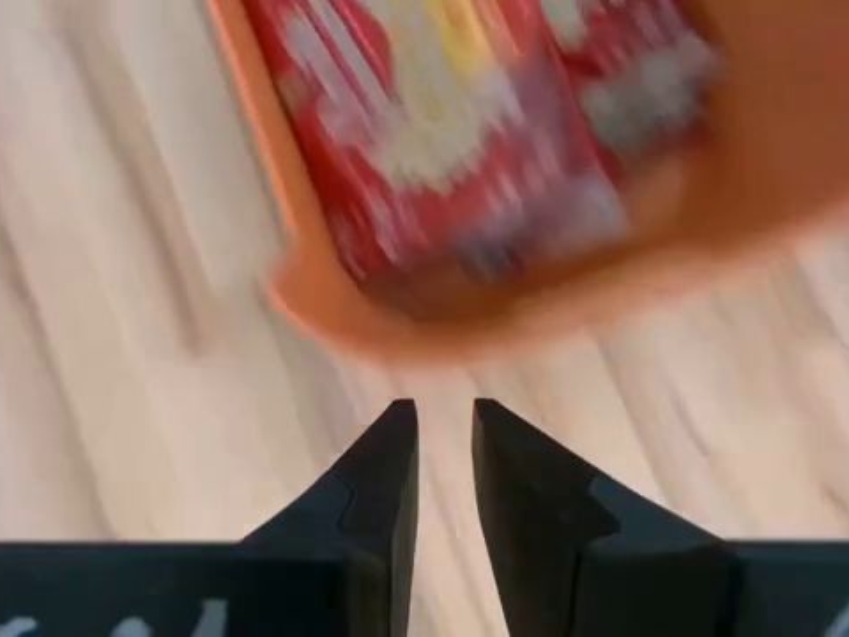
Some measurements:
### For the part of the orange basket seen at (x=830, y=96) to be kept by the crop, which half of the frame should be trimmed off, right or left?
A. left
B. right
A

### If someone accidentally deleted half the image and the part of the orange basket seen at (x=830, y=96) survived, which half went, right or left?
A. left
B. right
A

